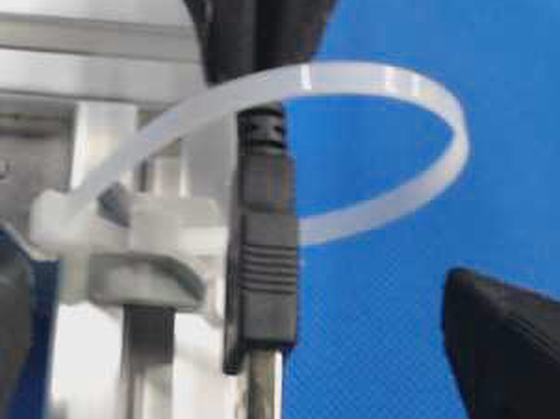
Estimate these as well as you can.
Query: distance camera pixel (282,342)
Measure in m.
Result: 0.14 m from the camera.
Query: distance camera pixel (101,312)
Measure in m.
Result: 0.18 m from the camera.
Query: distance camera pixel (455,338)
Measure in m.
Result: 0.15 m from the camera.
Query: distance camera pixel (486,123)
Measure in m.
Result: 0.25 m from the camera.
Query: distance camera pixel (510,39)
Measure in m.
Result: 0.26 m from the camera.
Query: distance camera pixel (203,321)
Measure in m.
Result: 0.18 m from the camera.
